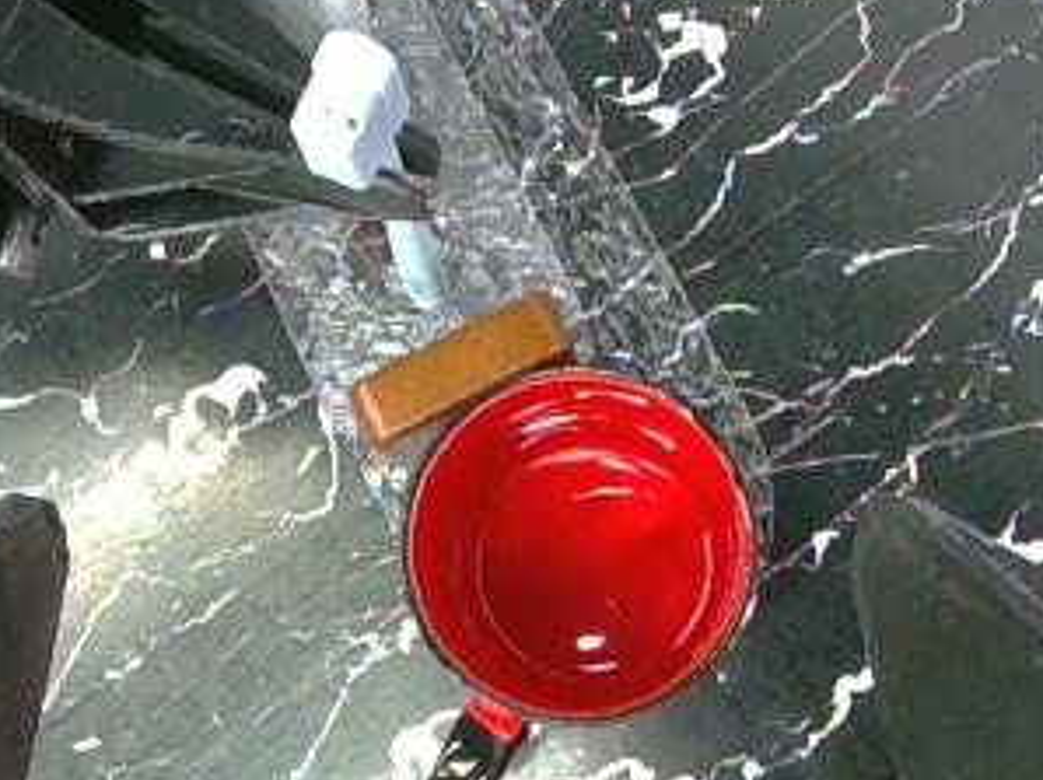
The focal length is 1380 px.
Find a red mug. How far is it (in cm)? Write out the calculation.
Location: (579, 519)
Endpoints: (430, 642), (724, 451)
Size in pixels = sqrt((724 - 430)**2 + (642 - 451)**2) = 351 px
True size ~ 8.7 cm
Distance = focal length * true size / size in pixels = 1380 * 8.7 / 351 = 34.2 cm
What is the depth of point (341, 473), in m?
0.44
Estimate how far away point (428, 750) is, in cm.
42.3
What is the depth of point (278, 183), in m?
0.30
